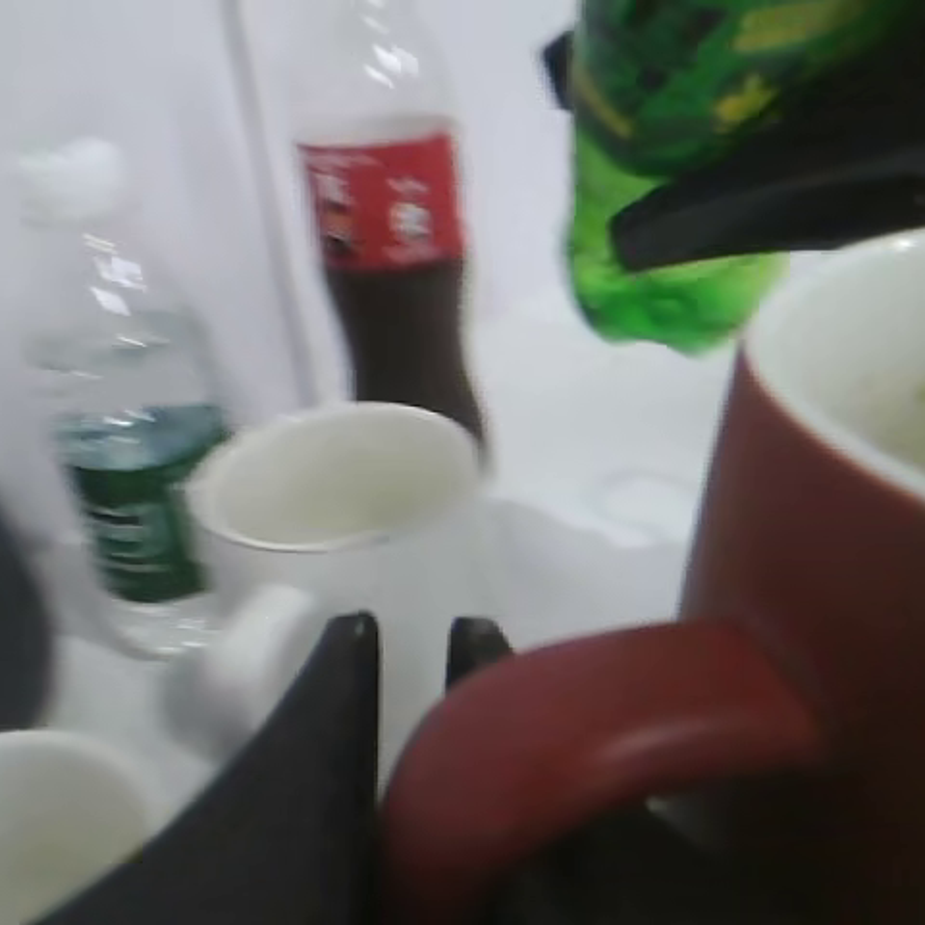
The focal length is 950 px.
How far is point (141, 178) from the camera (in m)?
0.423
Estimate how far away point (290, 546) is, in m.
0.236
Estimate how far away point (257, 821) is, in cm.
7.0
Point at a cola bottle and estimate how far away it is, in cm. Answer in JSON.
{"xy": [374, 110], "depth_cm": 35.2}
